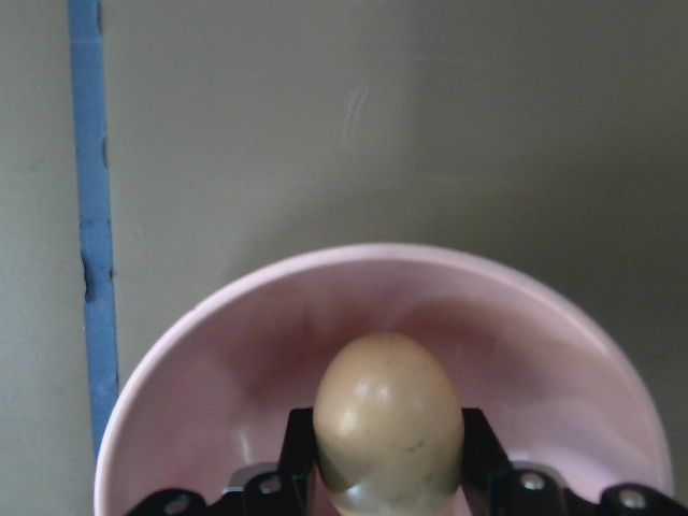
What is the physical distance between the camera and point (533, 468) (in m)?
0.12

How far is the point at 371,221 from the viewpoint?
156 millimetres

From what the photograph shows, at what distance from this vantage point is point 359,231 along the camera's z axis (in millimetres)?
156

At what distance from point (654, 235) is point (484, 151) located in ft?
0.20

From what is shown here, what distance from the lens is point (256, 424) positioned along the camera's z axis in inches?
6.18

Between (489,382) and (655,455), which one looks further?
(489,382)

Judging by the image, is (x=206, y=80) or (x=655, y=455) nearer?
(x=655, y=455)

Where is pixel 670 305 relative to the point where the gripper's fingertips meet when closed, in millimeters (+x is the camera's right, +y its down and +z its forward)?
(93, -43, 1)

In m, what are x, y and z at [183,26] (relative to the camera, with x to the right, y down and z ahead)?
(-0.049, -0.068, 0.146)

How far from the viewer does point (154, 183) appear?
15.5 cm

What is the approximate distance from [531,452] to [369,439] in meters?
0.06

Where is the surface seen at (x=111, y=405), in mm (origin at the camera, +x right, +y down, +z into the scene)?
(-81, 51, 169)

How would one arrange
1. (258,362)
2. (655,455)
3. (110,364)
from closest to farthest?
1. (655,455)
2. (258,362)
3. (110,364)

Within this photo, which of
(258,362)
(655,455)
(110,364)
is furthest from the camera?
(110,364)

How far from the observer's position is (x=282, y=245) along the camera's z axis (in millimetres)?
157

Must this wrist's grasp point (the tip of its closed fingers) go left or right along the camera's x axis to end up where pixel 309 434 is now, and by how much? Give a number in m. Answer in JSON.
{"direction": "left", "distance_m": 0.023}

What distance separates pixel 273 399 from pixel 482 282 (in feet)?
0.27

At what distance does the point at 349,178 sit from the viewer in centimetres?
15.3

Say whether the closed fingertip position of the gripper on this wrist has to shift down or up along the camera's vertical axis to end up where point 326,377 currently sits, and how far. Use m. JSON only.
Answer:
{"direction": "up", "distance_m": 0.025}

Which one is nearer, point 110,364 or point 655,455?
point 655,455

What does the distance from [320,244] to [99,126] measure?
7.7cm

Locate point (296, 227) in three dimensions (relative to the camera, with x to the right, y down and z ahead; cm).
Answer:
(-1.6, -0.9, 15.6)

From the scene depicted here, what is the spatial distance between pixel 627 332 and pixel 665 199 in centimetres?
4.4

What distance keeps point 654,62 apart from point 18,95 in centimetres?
19.2

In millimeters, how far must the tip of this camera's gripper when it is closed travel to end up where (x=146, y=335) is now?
85

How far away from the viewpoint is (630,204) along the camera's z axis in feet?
0.51

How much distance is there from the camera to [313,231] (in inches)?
6.15
